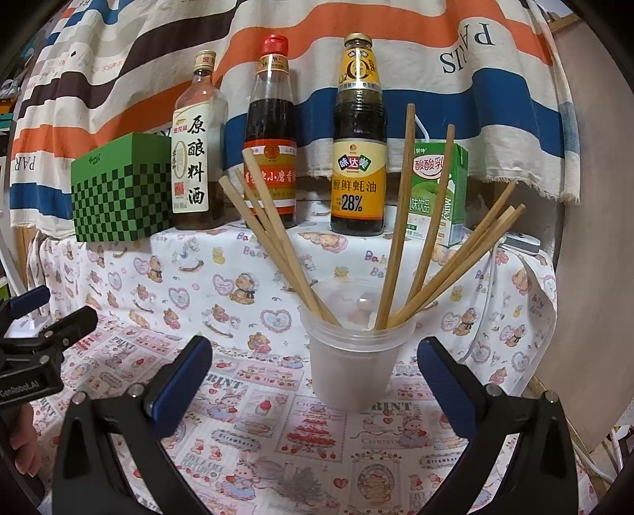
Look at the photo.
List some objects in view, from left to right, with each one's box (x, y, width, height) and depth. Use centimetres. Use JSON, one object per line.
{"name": "cooking wine bottle", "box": [171, 50, 57, 180], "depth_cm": 22.2}
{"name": "wooden chopstick", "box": [219, 176, 121, 149], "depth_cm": 17.1}
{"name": "wooden chopstick", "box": [235, 171, 42, 71], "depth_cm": 17.4}
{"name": "soy sauce bottle", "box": [244, 34, 53, 194], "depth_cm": 23.1}
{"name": "clear plastic cup", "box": [300, 279, 116, 133], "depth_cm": 16.9}
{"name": "soy sauce bottle", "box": [331, 33, 56, 203], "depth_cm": 22.2}
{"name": "wooden chopstick", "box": [374, 104, 41, 226], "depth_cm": 13.4}
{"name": "wooden chopstick", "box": [388, 204, 137, 124], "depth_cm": 13.5}
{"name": "green milk carton", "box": [406, 142, 62, 105], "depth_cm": 21.3}
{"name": "wooden chopstick", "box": [407, 124, 47, 177], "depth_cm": 14.0}

